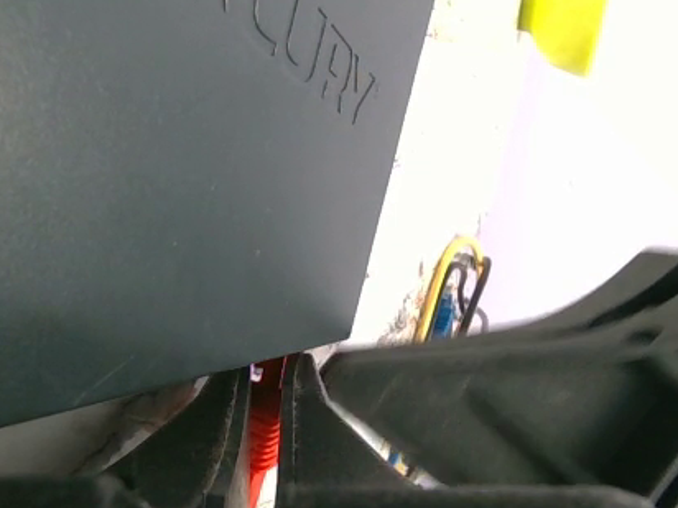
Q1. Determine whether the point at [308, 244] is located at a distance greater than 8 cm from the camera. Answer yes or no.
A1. yes

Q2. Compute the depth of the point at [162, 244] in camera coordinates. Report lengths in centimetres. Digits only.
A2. 7.5

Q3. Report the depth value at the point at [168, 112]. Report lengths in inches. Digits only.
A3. 2.7

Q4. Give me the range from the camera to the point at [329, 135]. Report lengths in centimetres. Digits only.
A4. 11.5

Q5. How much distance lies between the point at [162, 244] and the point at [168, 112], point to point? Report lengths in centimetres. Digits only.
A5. 1.5

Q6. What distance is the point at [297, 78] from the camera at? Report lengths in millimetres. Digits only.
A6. 98

